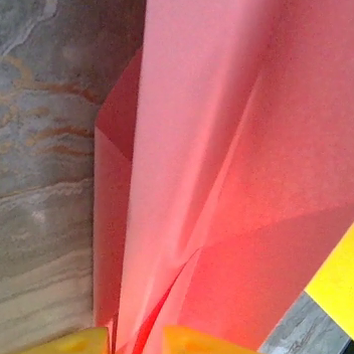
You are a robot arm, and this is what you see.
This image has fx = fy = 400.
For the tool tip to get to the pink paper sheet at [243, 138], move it 2.8 cm to the right, 4.2 cm up and 3.0 cm forward.
